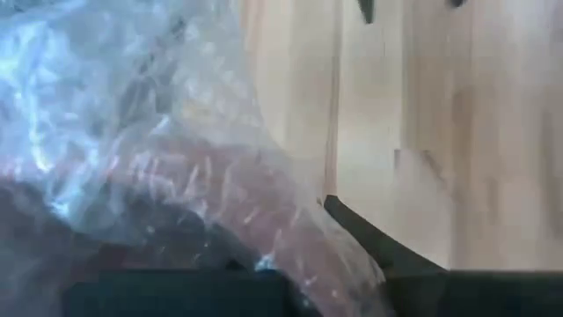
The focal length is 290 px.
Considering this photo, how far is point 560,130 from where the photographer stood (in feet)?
0.703

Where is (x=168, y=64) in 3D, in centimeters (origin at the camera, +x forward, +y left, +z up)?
(24.2, 9.5, 8.1)

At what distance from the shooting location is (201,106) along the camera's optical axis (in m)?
0.242

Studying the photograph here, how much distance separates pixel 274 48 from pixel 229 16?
0.175ft

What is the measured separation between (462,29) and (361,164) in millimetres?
136

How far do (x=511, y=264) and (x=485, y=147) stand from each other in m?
0.090

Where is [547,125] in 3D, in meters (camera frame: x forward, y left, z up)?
(0.216, -0.205, 0.026)

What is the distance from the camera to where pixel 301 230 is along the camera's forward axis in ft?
0.253

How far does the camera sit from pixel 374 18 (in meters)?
0.239

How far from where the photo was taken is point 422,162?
0.227 m

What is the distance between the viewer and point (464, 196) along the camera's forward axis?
222mm

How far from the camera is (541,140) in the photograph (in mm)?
216

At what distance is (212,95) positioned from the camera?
0.807 ft

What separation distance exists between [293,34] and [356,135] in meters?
0.103
